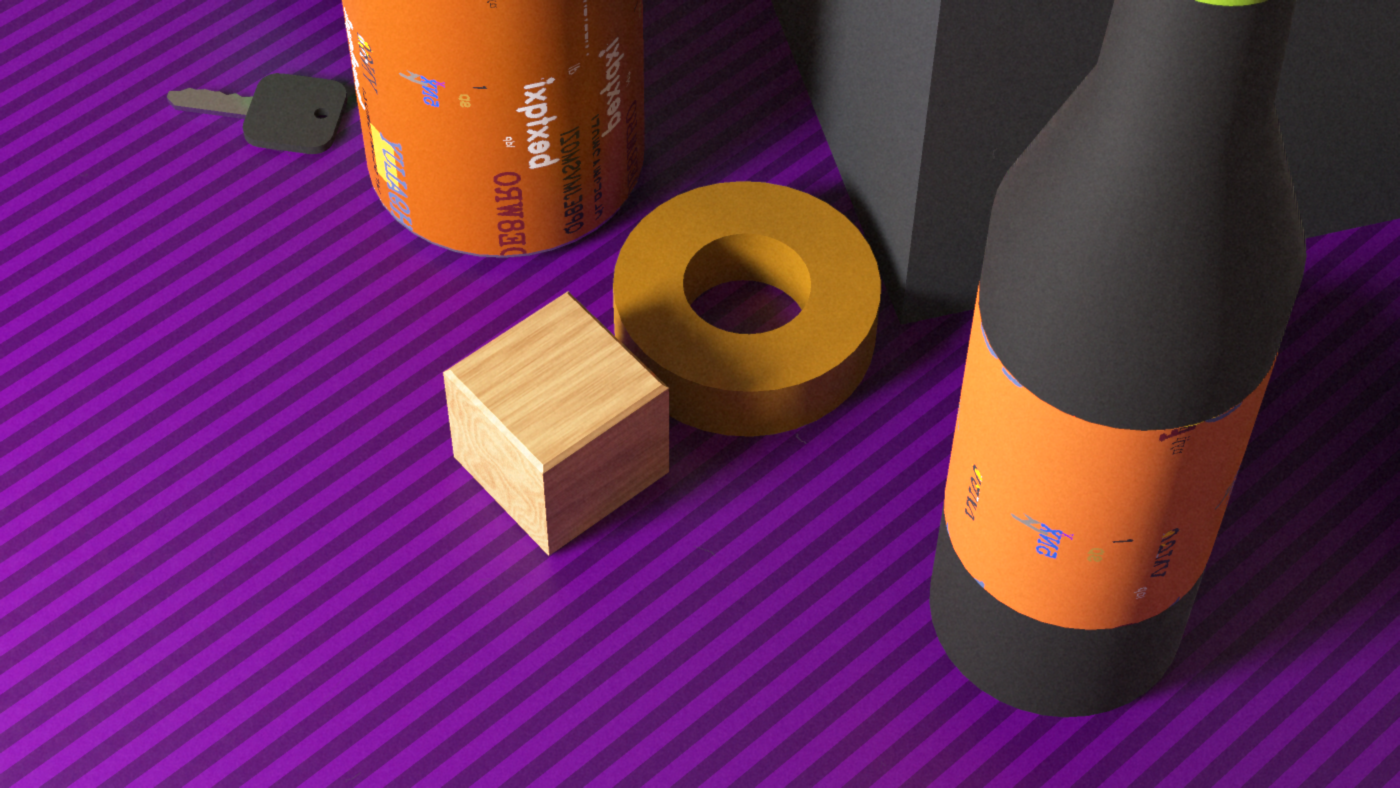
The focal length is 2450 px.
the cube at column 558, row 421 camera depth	56.3 cm
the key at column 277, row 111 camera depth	66.5 cm
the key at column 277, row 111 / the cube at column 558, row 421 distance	15.5 cm
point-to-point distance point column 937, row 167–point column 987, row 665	11.8 cm
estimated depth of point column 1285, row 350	62.4 cm
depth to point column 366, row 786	55.0 cm
